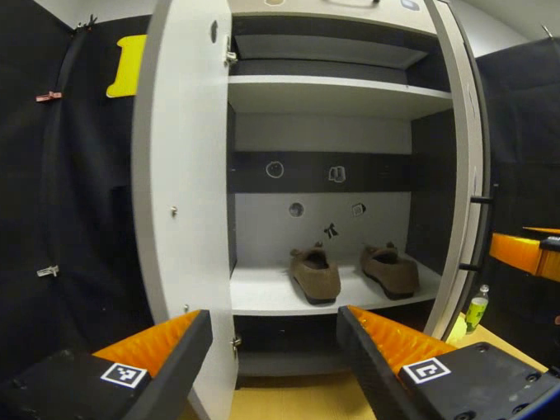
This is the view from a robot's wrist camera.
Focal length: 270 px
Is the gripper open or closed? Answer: The gripper is open.
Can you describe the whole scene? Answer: A tall white cabinet stands with its door swung open, and a pair of brown shoes sits on one of its shelves. Dark fabric hangs on both sides, and a small bottle with a yellow-green label is off to the right. Black and orange gripper parts with square printed markers reach in from the bottom of the view.
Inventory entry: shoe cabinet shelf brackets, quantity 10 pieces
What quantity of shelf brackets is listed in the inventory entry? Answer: The entry lists 10 pieces.
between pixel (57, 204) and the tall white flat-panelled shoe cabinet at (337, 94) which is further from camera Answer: Pixel (57, 204) lies farther out.
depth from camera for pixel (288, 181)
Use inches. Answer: It's roughly 26.6 inches from the lens.
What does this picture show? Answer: It shows an open white cabinet with a pair of brown shoes on a shelf, seen from between gripper fingers.
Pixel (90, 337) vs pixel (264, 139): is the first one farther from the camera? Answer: yes
